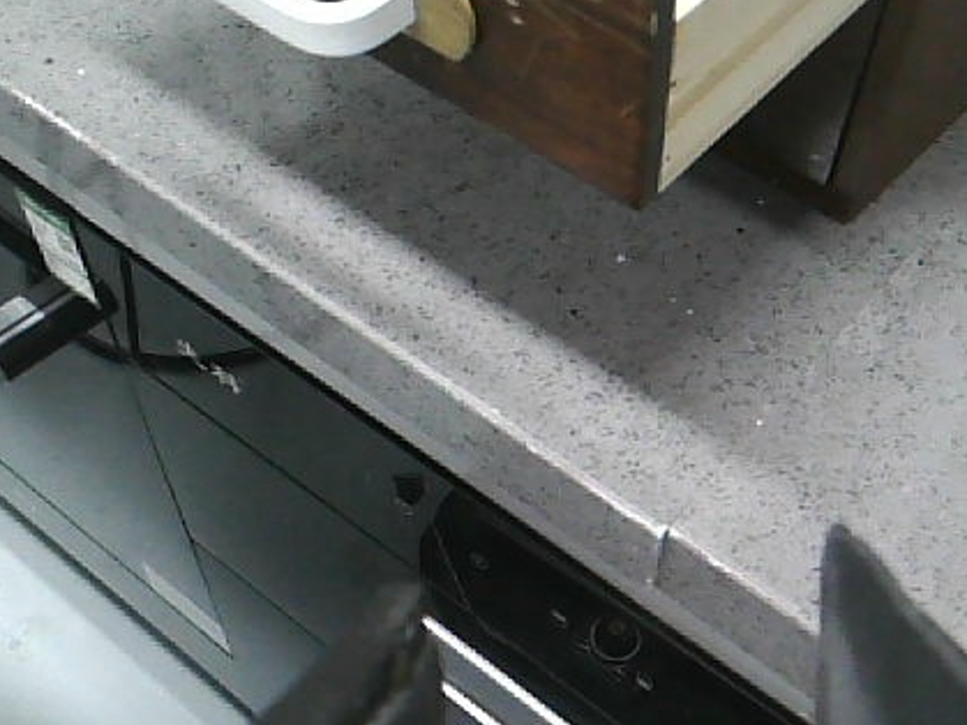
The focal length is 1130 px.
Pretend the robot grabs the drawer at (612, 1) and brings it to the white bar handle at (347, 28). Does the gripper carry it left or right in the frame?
left
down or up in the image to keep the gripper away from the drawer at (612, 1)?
down
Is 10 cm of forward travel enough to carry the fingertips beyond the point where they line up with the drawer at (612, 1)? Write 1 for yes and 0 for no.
0
